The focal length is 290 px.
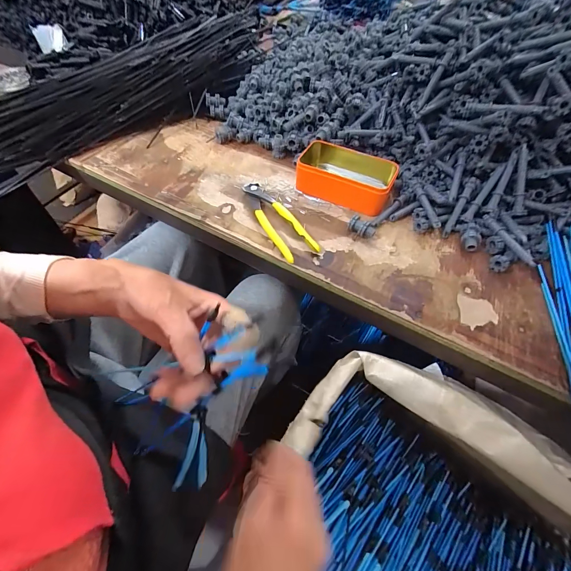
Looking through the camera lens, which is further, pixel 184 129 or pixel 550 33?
pixel 184 129

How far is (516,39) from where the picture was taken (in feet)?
1.331

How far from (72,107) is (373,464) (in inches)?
29.82

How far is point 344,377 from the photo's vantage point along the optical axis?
0.347m

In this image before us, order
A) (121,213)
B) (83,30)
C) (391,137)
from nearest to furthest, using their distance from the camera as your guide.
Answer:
(391,137)
(83,30)
(121,213)

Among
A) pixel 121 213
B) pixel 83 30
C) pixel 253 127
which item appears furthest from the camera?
pixel 121 213

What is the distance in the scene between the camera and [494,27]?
0.421 meters

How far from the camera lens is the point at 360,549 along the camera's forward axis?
366 mm

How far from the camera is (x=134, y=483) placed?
0.337 m

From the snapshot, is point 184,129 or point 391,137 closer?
point 391,137

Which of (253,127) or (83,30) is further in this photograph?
(83,30)

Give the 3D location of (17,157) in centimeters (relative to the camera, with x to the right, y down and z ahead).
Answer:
(-45.5, -21.7, 49.8)

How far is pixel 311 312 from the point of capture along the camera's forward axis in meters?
1.028

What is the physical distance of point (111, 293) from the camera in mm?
272

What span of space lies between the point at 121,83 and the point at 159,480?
66.2cm

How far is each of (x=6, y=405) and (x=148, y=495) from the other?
22.2 centimetres

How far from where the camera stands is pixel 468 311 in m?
0.356

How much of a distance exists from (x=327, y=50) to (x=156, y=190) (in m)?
0.411

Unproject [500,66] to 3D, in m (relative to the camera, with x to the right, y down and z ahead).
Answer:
(0.290, -0.295, 0.397)

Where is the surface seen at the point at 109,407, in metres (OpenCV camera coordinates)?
(-0.216, 0.150, 0.361)

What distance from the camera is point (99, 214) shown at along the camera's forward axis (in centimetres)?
137.2

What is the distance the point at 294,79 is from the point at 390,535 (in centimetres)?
69.9

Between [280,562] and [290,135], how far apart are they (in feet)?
1.784
